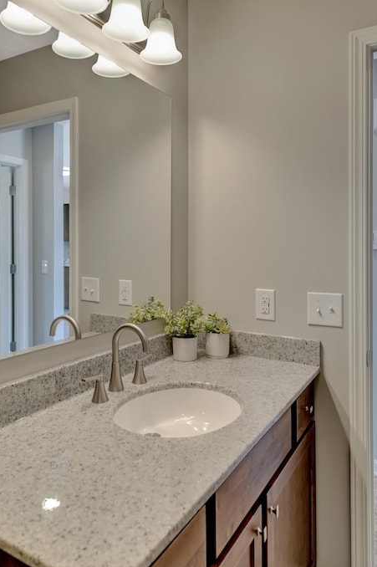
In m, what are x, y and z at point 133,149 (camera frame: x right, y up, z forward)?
(-0.21, 0.52, 1.62)

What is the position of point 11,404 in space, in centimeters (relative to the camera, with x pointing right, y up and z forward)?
(-45, -31, 110)

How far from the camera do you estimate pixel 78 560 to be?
0.64m

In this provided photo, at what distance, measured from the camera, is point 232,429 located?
3.58 feet

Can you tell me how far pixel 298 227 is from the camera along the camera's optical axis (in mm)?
1674

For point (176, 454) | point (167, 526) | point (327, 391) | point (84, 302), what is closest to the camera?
point (167, 526)

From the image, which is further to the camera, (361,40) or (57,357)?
(361,40)

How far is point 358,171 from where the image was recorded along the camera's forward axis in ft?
5.06

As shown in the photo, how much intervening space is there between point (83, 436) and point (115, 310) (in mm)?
568

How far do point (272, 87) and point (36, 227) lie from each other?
1104 millimetres

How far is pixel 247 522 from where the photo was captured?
1.10 m

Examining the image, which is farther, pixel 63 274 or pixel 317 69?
pixel 317 69

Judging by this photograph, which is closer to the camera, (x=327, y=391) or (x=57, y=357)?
(x=57, y=357)

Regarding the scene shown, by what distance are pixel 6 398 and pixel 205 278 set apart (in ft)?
3.36

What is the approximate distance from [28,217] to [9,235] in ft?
0.28

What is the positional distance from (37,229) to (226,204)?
0.87 metres

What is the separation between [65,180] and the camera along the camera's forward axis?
1.31 metres

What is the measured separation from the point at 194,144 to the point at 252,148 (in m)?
0.28

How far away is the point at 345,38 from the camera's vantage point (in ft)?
5.04

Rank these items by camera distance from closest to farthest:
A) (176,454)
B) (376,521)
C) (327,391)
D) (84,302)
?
(176,454), (84,302), (327,391), (376,521)

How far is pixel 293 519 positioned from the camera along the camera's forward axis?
4.74 feet

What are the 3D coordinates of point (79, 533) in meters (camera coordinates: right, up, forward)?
(-0.17, -0.40, 0.71)

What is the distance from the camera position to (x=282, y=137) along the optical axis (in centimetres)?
167
